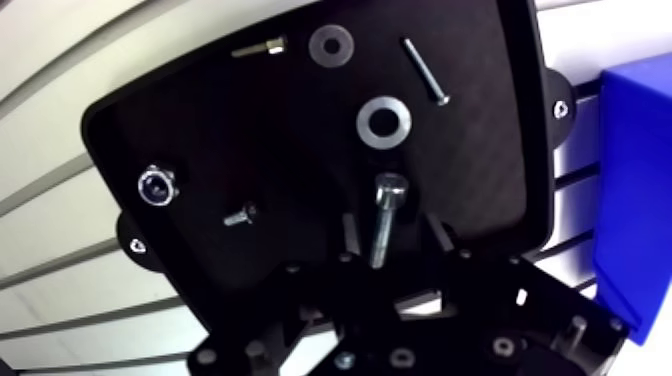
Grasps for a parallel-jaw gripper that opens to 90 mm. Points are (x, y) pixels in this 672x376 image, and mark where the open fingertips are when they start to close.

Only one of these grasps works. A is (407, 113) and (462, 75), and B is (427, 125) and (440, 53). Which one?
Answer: A

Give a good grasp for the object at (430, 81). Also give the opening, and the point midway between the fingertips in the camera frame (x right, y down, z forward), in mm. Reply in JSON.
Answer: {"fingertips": [[401, 108], [465, 73]], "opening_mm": 33, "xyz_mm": [48, -43, 156]}

